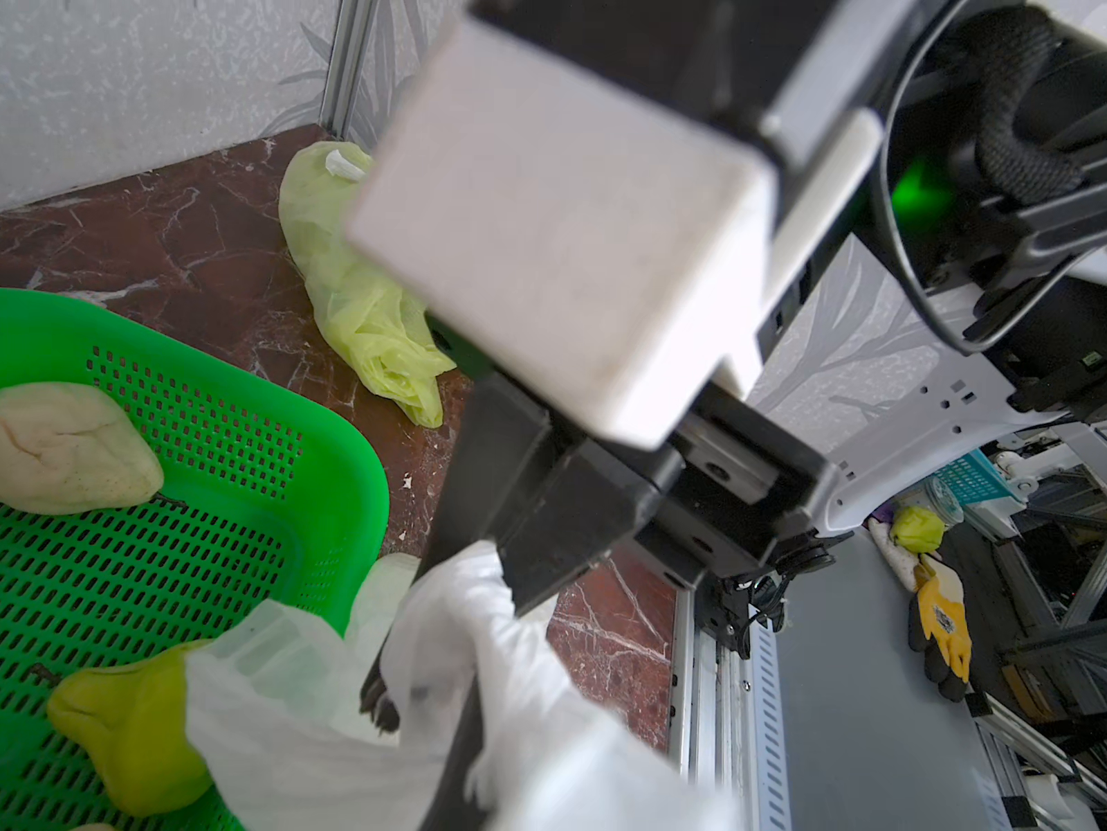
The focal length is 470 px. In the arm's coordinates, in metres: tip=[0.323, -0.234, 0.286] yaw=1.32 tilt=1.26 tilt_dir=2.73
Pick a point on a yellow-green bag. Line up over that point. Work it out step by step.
Yellow-green bag: pixel (362, 302)
Where the gripper would land: (305, 805)
Offset right in the picture ~ -0.059 m (measured parallel to the ground, though from here the point appears right of the landing spot)
Offset up in the picture ~ 0.322 m
Picture right, in the arm's axes = (cos(yaw), sin(yaw)) = (cos(1.32), sin(1.32)) = (0.248, 0.969)
Picture up, in the arm's axes = (-sin(yaw), cos(yaw)) = (-0.969, 0.248)
Move = offset right * picture right + offset up * picture up = -0.059 * (0.248, 0.969) + 0.322 * (-0.969, 0.248) = (-0.327, 0.023) m
Goal = tip + move = (0.323, -0.234) + (-0.327, 0.023) = (-0.004, -0.211) m
Distance to move = sqrt((-0.327)**2 + 0.023**2) = 0.328 m
Lined up before moving (within 0.02 m)? 0.328 >= 0.02, so no
